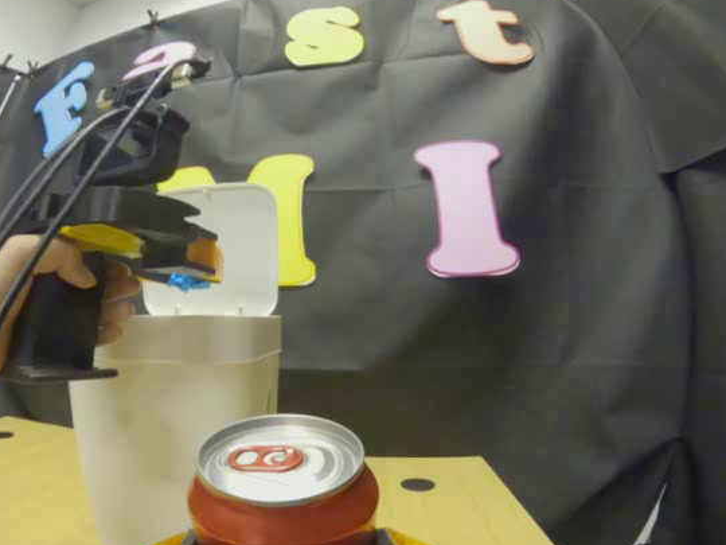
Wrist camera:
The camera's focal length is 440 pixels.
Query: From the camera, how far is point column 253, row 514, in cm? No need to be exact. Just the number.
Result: 9
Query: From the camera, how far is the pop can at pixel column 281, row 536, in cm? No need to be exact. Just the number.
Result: 9
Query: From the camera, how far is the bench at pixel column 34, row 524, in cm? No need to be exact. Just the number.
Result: 33
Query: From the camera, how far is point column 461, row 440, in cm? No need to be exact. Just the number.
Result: 74
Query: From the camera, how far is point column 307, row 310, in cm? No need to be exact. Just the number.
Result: 80
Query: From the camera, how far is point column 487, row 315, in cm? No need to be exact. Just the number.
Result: 75
